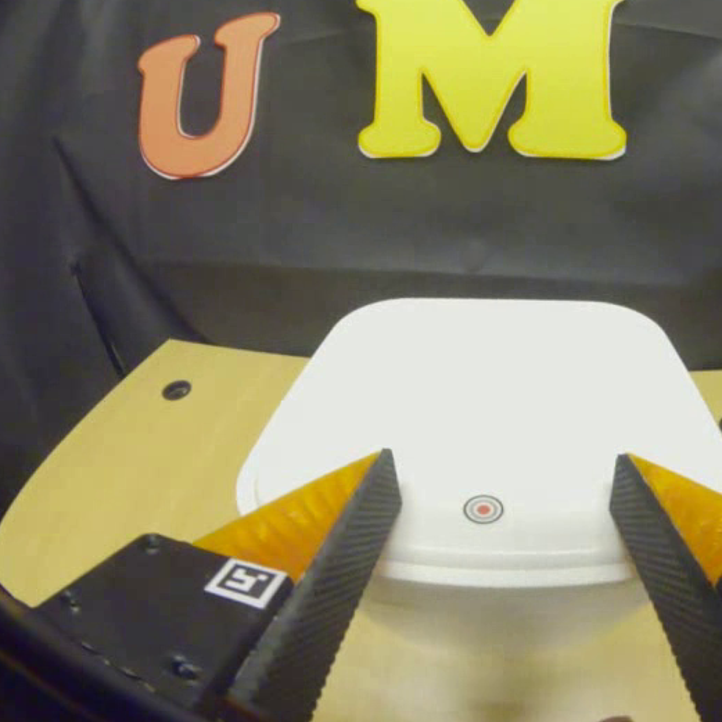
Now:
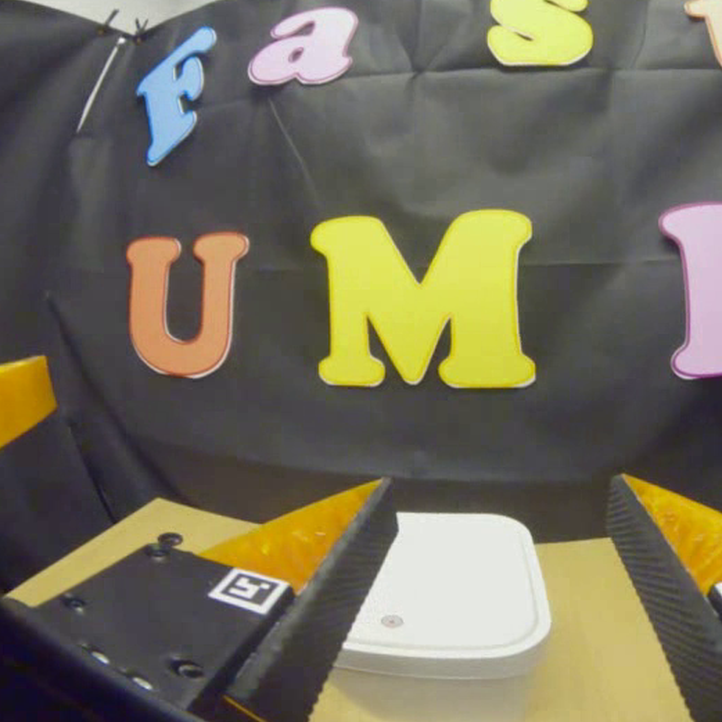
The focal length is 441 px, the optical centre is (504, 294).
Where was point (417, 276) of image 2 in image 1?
[487, 28]
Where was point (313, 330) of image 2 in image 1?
[355, 98]
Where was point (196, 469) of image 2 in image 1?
[210, 293]
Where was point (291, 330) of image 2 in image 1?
[327, 102]
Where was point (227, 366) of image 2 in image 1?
[248, 153]
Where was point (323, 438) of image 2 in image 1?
[360, 228]
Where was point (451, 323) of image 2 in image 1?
[526, 79]
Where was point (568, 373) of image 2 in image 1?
[664, 152]
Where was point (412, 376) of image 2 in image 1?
[475, 141]
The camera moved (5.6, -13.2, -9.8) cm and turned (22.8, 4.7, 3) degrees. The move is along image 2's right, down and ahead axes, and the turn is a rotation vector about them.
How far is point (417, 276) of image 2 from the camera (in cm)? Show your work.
Match in image 1: (487, 28)
Lens distortion: too large to triangulate
Depth by eye ~ 66.2 cm
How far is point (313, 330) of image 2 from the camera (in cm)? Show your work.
Match in image 1: (355, 98)
Lens distortion: too large to triangulate
Depth by eye ~ 65.9 cm
